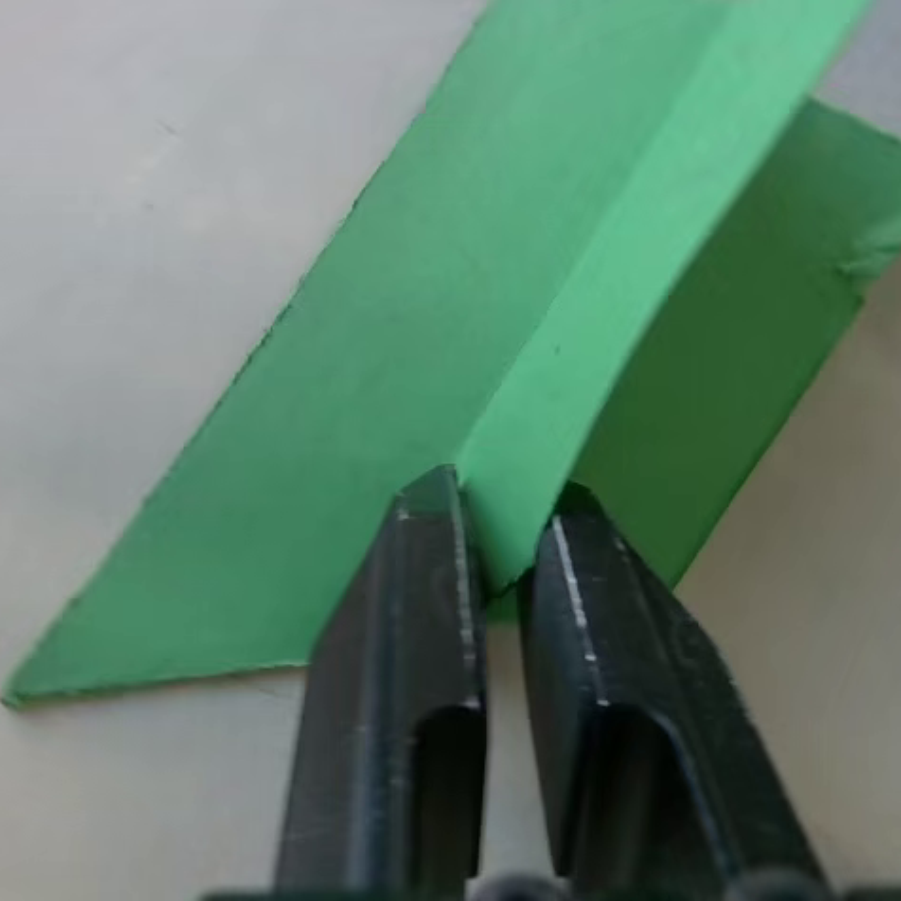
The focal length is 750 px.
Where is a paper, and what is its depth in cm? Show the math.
Location: (466, 324)
Edges: (317, 262), (703, 536)
Size in the image = sqrt((703 - 317)^2 + (536 - 262)^2) = 473 px
Physical size: about 7.3 cm
Depth = focal length * physical size / size in the image = 750 * 7.3 / 473 = 11.6 cm
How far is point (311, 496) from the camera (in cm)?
10.8
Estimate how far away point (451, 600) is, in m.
0.07
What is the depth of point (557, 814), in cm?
6.7
